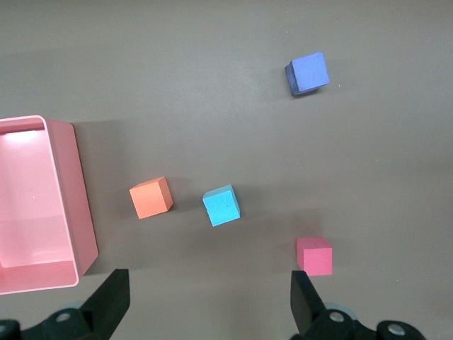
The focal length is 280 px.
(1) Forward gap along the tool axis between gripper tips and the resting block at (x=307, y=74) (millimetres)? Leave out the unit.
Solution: 352
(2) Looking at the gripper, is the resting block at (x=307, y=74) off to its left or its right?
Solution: right
